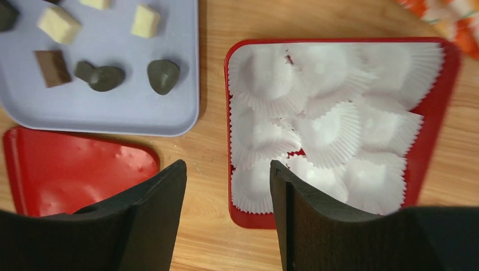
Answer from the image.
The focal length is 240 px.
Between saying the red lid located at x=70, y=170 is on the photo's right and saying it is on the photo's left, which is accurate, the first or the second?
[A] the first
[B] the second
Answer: B
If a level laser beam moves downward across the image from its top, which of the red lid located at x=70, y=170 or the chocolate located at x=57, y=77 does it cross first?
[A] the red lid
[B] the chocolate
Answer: B
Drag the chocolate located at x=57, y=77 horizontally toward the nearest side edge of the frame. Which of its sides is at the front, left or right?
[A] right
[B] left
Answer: B
